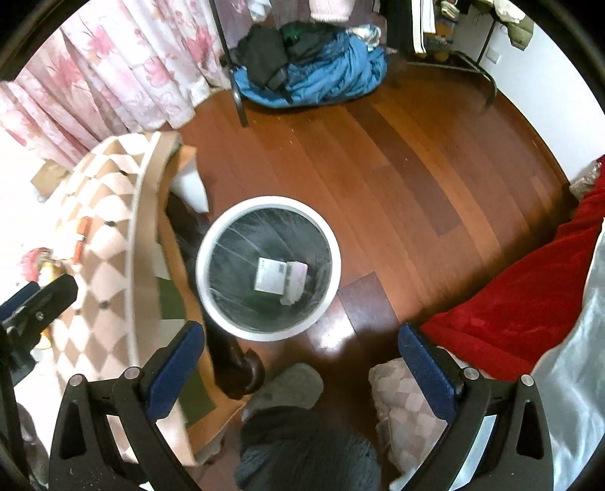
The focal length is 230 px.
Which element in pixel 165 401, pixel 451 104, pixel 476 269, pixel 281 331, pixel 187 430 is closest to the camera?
pixel 165 401

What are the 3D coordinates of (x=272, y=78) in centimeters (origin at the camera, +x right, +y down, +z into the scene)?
(-9.6, -59.8, 61.2)

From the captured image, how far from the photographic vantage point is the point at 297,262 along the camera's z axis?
59.7cm

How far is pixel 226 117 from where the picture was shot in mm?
848

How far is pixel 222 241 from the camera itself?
0.43 meters

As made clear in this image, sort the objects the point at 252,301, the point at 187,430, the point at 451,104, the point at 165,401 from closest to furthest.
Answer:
the point at 165,401, the point at 187,430, the point at 252,301, the point at 451,104

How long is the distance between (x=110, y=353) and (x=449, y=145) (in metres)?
1.14

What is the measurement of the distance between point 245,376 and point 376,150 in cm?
83.2

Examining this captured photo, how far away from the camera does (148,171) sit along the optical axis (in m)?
0.37

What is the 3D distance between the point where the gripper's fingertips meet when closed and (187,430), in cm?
24.4

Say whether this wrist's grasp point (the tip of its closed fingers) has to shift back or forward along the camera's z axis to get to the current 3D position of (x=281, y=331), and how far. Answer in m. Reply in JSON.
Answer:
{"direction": "forward", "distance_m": 0.222}

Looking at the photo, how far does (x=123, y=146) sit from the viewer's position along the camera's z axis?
32.0 centimetres

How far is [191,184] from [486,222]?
3.165ft

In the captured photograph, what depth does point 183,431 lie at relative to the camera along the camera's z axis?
188 millimetres

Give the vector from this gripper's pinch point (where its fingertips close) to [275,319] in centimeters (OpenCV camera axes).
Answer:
(-5.2, 9.1, 32.8)

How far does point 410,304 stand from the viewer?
60.6 cm

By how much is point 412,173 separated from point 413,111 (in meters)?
0.35

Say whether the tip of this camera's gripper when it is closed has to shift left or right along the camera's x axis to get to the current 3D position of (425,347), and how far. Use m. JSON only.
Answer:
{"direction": "right", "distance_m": 0.051}

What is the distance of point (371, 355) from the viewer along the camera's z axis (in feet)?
1.92

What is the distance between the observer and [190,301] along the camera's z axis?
0.37 metres

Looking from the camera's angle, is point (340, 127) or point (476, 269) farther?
point (340, 127)

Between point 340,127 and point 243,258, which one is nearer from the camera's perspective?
point 243,258

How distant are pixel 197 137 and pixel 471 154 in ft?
3.81

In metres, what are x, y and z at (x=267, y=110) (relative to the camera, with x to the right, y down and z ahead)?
(-0.138, -0.607, 0.828)

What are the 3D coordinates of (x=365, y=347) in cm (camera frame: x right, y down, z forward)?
(17.8, 25.0, 59.1)

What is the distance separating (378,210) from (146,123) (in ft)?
3.76

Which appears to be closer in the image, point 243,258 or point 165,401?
point 165,401
